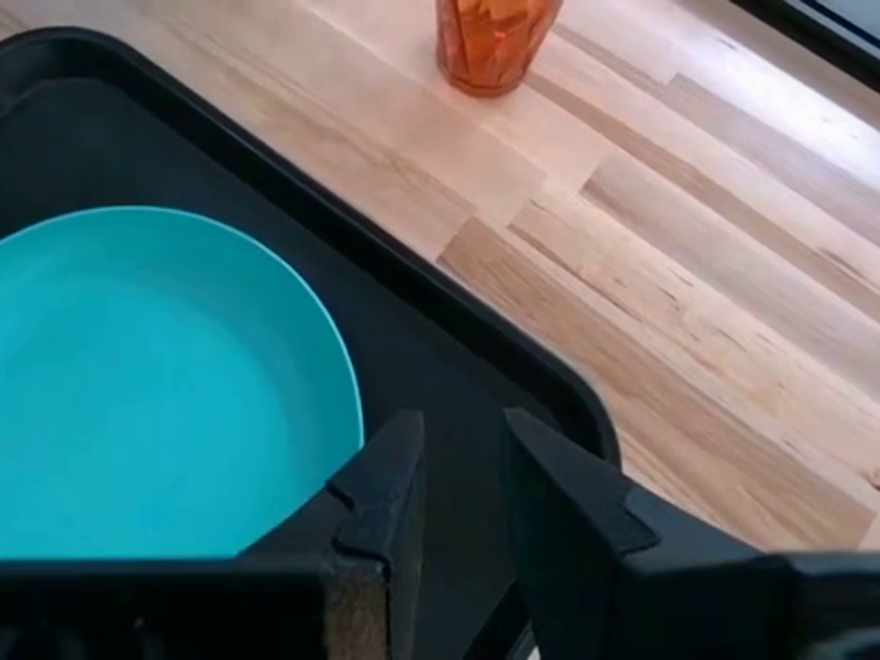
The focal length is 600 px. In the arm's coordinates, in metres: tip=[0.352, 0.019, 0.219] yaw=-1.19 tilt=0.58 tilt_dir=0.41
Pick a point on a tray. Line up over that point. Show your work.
Tray: pixel (63, 129)
Spot straight below the gripper: (439, 455)
Gap right in the image ≈ -0.233 m
Gap up in the image ≈ 0.197 m
Image right, in the arm's axes = (cos(yaw), sin(yaw)) = (cos(-1.19), sin(-1.19)) = (0.372, -0.928)
Image up, in the arm's axes = (-sin(yaw), cos(yaw)) = (0.928, 0.372)
Move = gap right × image right + gap up × image up = -0.233 × (0.372, -0.928) + 0.197 × (0.928, 0.372) = (0.096, 0.290) m
Goal = tip + move = (0.352, 0.019) + (0.096, 0.290) = (0.448, 0.309) m
Length of the move = √(0.096² + 0.290²) = 0.305 m
Lined up already (within 0.02 m)? 0.305 ≥ 0.02, so no
